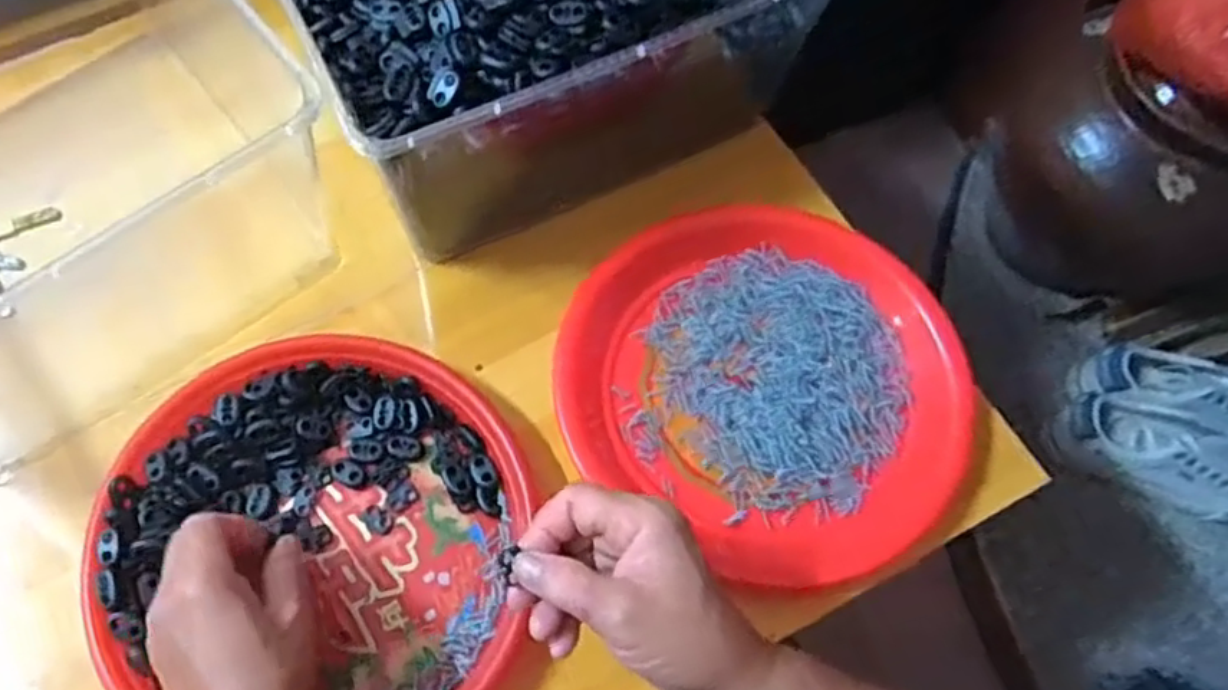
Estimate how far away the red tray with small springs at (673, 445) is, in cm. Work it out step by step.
Endpoints: (552, 397), (977, 397)
True size: about 24.5 cm
Size in pixels = 977 - 552 = 425 px
Focal length: about 830 px
Depth = focal length * true size / size in pixels = 830 * 24.5 / 425 = 47.8 cm
